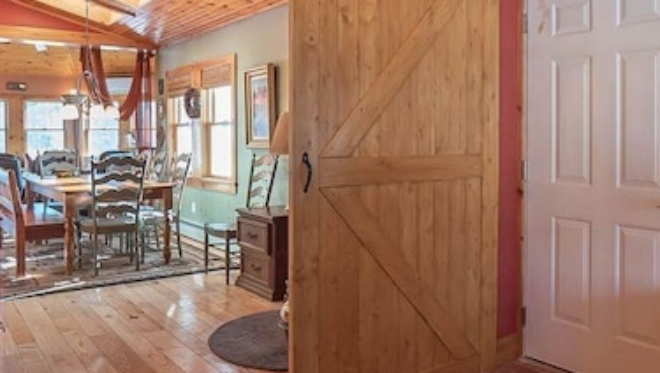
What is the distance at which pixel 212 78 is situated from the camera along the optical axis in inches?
271

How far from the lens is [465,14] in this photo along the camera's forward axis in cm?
296

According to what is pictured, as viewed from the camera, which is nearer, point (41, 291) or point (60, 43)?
point (41, 291)

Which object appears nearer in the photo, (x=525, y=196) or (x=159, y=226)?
(x=525, y=196)

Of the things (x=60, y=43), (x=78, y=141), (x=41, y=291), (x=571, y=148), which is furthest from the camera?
(x=78, y=141)

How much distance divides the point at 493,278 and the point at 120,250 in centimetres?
443

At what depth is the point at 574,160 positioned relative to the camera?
9.91ft

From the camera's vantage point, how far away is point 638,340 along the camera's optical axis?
111 inches

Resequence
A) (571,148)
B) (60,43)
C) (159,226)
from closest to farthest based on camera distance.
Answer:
(571,148) < (159,226) < (60,43)

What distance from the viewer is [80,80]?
29.9ft

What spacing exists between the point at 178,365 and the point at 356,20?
210 cm

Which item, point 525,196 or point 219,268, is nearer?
point 525,196

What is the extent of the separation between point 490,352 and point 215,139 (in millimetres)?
4583

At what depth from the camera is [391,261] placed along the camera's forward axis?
279 cm

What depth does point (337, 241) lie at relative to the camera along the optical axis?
2.61 meters

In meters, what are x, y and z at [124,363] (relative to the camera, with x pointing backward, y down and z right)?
(-3.43, 0.96, -1.12)

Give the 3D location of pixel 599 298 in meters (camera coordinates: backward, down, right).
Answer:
(-2.98, 0.55, 1.34)

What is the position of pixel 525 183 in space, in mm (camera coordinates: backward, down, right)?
(-3274, -17, 1080)

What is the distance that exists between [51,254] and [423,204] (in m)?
4.86

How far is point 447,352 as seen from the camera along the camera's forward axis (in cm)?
303

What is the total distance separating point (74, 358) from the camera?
353cm

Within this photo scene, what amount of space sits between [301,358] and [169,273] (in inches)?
126

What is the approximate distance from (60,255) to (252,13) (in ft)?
10.3
